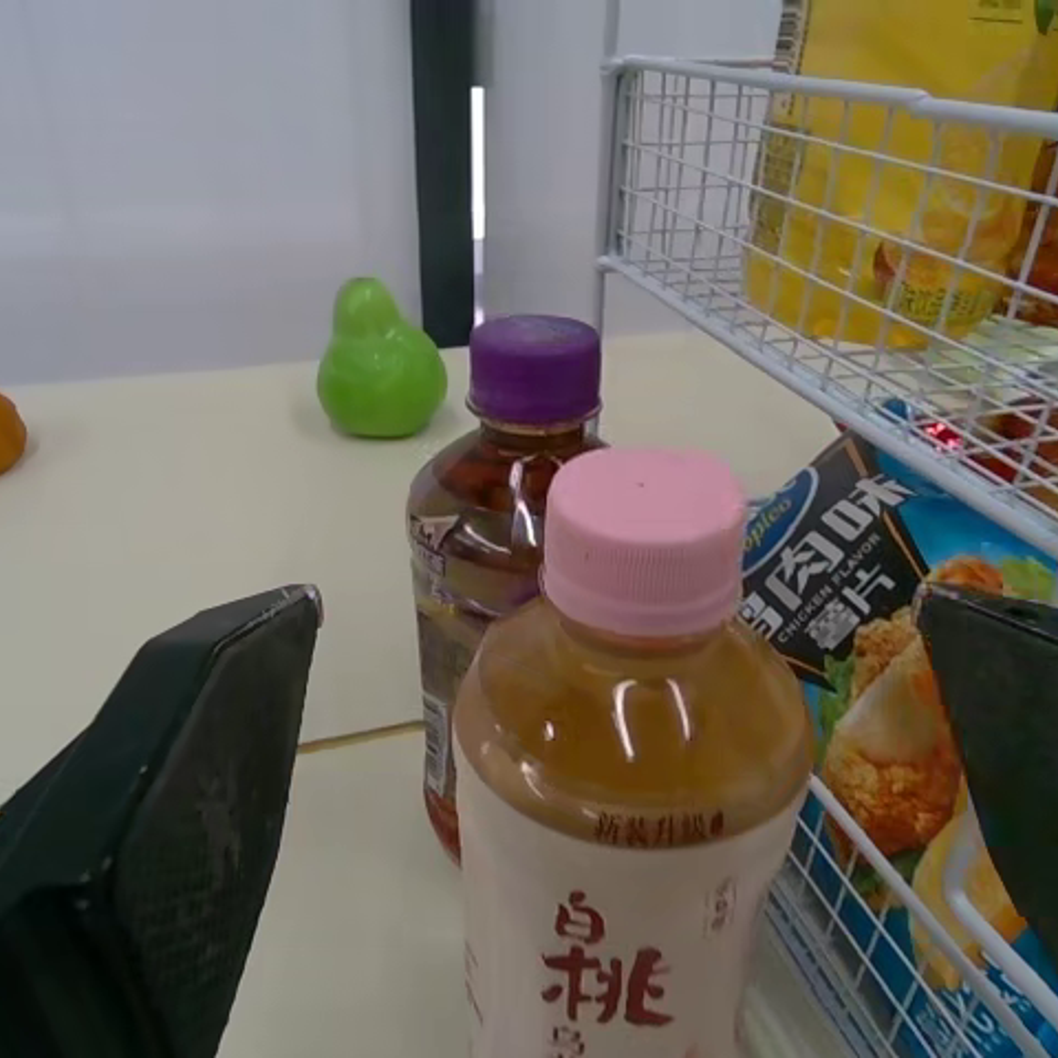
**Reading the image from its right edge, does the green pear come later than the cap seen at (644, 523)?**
Yes

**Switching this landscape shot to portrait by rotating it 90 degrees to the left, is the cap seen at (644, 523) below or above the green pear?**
Above

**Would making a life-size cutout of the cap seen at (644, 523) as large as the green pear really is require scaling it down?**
No

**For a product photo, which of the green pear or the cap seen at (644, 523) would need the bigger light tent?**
The green pear

